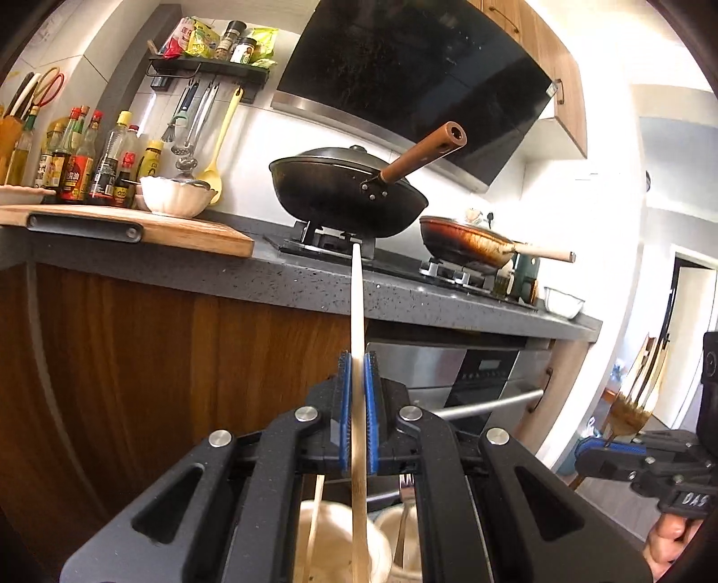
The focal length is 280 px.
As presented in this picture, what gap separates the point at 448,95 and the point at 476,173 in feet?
1.158

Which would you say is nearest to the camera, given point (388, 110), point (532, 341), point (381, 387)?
point (381, 387)

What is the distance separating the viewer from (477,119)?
77.7 centimetres

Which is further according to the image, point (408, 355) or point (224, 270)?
point (408, 355)

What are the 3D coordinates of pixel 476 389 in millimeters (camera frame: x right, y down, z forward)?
(247, 195, 502)

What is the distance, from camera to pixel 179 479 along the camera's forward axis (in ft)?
0.154

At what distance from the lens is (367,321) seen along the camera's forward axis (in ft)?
1.213

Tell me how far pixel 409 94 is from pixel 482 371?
0.816 m

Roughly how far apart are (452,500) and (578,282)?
1.255 meters

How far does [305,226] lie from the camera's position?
578mm

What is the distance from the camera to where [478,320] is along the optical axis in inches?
15.80

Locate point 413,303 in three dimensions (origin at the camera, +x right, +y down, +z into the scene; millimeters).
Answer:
(73, 12, 342)

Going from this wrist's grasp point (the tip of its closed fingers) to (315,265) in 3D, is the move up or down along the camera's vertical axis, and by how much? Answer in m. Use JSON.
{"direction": "up", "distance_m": 0.067}

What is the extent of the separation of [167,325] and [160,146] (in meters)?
0.644

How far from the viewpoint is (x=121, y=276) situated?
0.668ft

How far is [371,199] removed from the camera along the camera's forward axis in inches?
18.35

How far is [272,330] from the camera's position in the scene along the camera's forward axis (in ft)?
1.013

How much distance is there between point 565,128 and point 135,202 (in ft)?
4.881

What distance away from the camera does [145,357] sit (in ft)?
0.828

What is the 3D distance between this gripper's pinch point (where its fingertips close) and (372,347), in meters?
0.243

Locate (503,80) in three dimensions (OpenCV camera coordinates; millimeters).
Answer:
(526, -763, 655)

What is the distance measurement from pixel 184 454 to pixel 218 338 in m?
0.208

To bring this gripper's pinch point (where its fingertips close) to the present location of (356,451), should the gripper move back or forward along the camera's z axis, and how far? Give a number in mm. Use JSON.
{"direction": "back", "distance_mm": 30}

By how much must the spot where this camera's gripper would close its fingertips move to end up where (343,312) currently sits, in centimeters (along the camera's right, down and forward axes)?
(-1.3, -1.5, 17.6)

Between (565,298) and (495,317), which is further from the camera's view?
(565,298)

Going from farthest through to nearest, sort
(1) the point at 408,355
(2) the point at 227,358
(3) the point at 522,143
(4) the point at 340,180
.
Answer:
(3) the point at 522,143
(4) the point at 340,180
(1) the point at 408,355
(2) the point at 227,358
